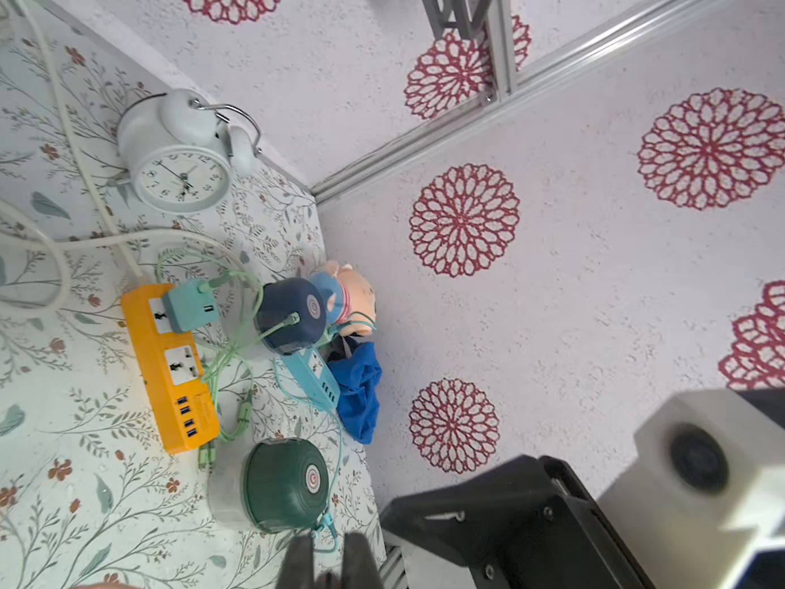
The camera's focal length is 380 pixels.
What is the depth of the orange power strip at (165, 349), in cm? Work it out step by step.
Physical span ≈ 15.3 cm
Opposite edges: (146, 285), (195, 448)
Apparent span = sqrt((195 - 146)^2 + (448 - 285)^2) = 170 px
Depth = focal length * physical span / apparent span = 380 * 15.3 / 170 = 34.2 cm
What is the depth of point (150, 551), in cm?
33.7
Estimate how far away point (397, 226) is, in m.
0.81
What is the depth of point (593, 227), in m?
0.65
